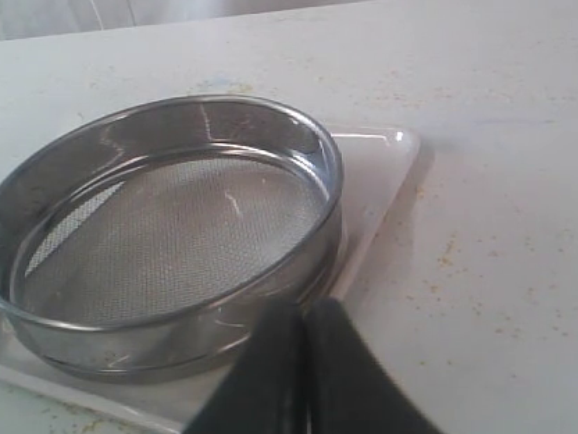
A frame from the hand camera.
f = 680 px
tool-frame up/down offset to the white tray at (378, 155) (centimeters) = 8.0 down
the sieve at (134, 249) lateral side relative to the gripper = left
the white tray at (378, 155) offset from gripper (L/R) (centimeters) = 6.2 right
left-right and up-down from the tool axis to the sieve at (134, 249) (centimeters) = 9.6 left, 12.1 down
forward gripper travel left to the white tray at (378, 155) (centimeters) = 33.7
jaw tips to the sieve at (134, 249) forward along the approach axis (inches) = 11.0
